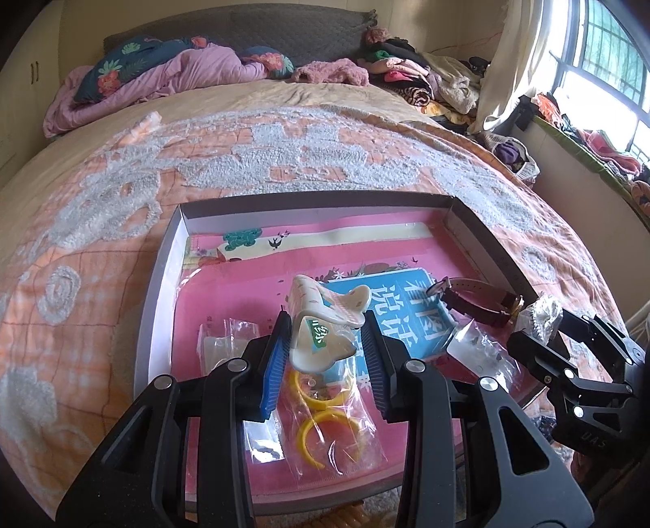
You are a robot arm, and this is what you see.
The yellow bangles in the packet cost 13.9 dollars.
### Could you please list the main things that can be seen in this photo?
In view are a bed with a patterned cover, a shallow box holding small items and clear plastic packets, black gripper jaws, piles of clothes and fabric, a curtain and a window.

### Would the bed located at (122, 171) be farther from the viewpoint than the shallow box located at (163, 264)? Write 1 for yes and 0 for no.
1

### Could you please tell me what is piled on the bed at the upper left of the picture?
It is a bundle of bedding or fabric, with a light purple piece and a dark floral piece.

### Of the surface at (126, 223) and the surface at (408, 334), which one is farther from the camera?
the surface at (126, 223)

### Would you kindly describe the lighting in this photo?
The scene is lit by daylight, with a very bright window at the upper right.

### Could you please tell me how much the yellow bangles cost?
The yellow bangles cost 13.9 dollars.

